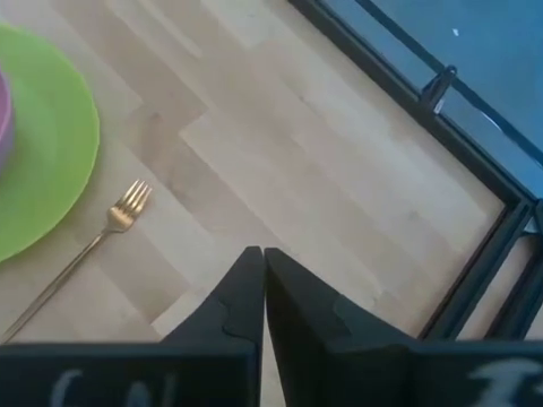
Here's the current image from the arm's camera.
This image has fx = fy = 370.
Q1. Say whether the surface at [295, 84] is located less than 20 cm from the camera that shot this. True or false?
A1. False

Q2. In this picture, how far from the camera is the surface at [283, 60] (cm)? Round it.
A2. Roughly 44 cm

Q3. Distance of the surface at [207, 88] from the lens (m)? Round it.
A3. Roughly 0.40 m

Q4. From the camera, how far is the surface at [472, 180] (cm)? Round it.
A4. Roughly 47 cm

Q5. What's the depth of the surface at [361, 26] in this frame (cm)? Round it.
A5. Roughly 48 cm

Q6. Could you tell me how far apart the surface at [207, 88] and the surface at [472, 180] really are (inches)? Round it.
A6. Roughly 13 in

